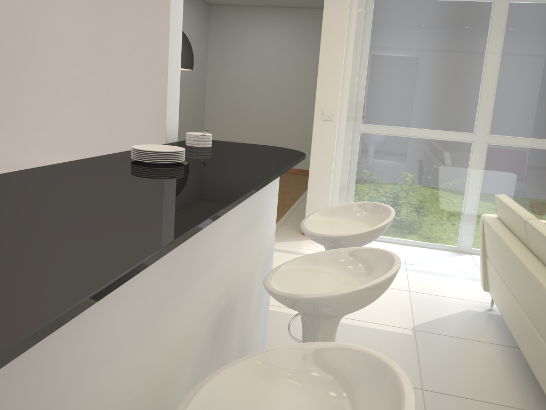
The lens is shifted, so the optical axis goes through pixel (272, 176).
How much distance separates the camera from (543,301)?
220cm

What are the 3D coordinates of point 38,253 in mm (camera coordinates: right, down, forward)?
(-397, 130, 800)

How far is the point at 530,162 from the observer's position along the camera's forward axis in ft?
15.7

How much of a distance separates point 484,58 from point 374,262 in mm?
3857

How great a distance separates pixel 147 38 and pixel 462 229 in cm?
393

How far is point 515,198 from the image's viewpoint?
16.0 ft

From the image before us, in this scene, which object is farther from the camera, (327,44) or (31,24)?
(327,44)

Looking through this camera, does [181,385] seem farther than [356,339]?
No

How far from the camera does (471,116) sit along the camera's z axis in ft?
15.9

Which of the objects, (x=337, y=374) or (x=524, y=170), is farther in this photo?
(x=524, y=170)

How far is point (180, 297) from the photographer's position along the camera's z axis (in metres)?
1.27

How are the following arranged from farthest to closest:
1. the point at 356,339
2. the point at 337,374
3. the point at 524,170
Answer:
the point at 524,170
the point at 356,339
the point at 337,374

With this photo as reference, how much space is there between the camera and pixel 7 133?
2715 mm

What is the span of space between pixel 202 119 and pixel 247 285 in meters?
8.00

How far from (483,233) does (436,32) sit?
228cm

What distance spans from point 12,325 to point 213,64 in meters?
9.37

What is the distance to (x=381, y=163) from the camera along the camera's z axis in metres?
5.13

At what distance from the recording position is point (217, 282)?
1576mm

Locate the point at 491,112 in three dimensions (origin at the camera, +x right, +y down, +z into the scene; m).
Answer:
(2.22, -0.65, 4.80)

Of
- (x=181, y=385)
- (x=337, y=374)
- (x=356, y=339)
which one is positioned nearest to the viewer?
(x=337, y=374)

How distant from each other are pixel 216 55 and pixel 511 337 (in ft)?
25.4

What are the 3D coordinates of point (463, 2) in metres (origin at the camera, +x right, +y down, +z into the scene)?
(1.90, -1.74, 4.71)

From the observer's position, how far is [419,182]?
507 centimetres
